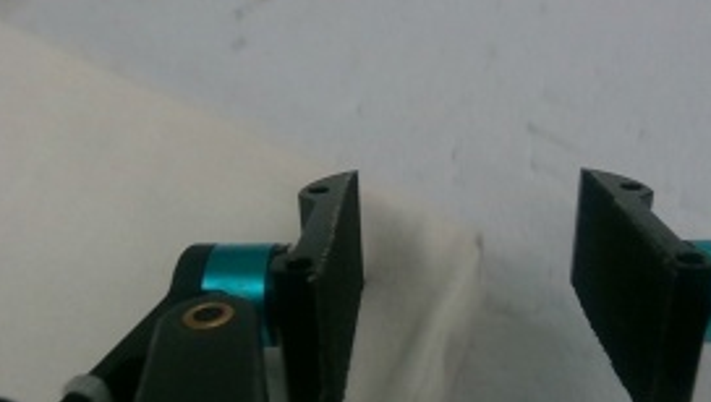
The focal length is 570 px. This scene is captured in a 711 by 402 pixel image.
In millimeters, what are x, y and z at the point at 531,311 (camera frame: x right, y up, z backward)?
(34, -21, -106)

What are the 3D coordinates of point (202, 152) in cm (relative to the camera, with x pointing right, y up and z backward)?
(-3.5, 1.1, -13.6)

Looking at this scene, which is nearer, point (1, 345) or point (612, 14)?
point (1, 345)

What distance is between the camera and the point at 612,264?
0.08 meters

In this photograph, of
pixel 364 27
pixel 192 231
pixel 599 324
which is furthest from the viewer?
pixel 364 27

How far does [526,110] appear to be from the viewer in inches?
5.16

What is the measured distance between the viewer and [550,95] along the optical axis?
132 millimetres

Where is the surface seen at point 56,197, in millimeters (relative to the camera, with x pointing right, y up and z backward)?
(-67, 1, -136)

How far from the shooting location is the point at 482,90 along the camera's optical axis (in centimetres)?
13.6

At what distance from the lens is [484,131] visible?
0.424ft

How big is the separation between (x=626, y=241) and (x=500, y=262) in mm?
37

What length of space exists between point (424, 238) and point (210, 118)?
0.205ft

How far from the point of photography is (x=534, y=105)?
13.2cm

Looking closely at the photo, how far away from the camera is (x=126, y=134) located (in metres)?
0.14

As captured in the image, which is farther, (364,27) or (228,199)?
(364,27)

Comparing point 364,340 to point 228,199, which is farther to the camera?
point 228,199

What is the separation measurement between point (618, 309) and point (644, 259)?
0.033ft

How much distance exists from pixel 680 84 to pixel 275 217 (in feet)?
0.32

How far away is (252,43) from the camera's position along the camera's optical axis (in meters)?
0.15

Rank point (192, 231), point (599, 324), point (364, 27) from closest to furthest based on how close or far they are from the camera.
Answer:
1. point (599, 324)
2. point (192, 231)
3. point (364, 27)

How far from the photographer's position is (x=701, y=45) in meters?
0.13

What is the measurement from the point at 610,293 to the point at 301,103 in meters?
0.09

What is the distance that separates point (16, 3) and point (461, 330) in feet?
0.52
